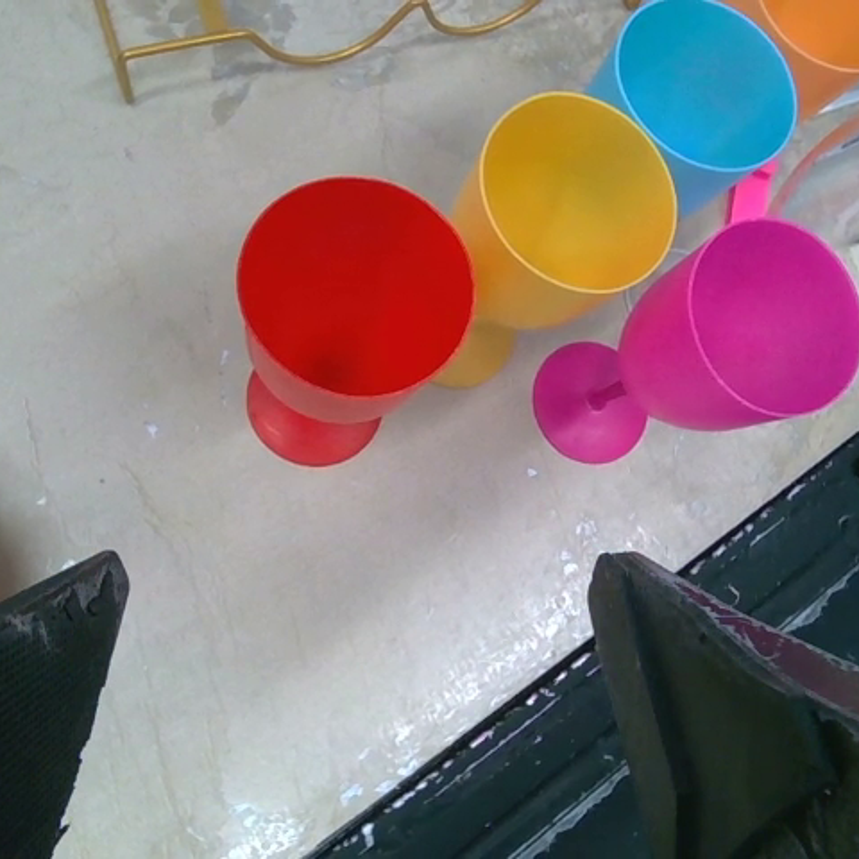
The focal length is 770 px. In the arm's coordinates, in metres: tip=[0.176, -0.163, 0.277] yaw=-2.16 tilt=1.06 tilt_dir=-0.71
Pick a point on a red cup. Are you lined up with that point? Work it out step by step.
Red cup: at (357, 290)
Where the gripper would land if lowered vertically: (283, 593)
Error right in the picture ~ 0.019 m
Error up in the picture ~ 0.126 m
Picture right, in the arm's axes = (cos(yaw), sin(yaw)) = (cos(-2.16), sin(-2.16)) = (-0.556, -0.831)
Picture up, in the arm's axes = (-sin(yaw), cos(yaw)) = (0.831, -0.556)
Move = error right * picture right + error up * picture up = 0.019 * (-0.556, -0.831) + 0.126 * (0.831, -0.556) = (0.094, -0.086) m
New position = tip + move = (0.176, -0.163) + (0.094, -0.086) = (0.270, -0.249) m
Length of the move = sqrt(0.094**2 + (-0.086)**2) = 0.127 m
Lined up (within 0.02 m)? 0.127 >= 0.02, so no
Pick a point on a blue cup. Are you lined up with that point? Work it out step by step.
Blue cup: at (695, 76)
Where the gripper would land if lowered vertically: (283, 593)
Error right in the picture ~ 0.170 m
Error up in the picture ~ 0.235 m
Picture right, in the arm's axes = (cos(yaw), sin(yaw)) = (cos(-2.16), sin(-2.16)) = (-0.556, -0.831)
Picture up, in the arm's axes = (-sin(yaw), cos(yaw)) = (0.831, -0.556)
Move = error right * picture right + error up * picture up = 0.170 * (-0.556, -0.831) + 0.235 * (0.831, -0.556) = (0.101, -0.272) m
New position = tip + move = (0.176, -0.163) + (0.101, -0.272) = (0.277, -0.435) m
Length of the move = sqrt(0.101**2 + (-0.272)**2) = 0.290 m
Lined up (within 0.02 m)? 0.290 >= 0.02, so no
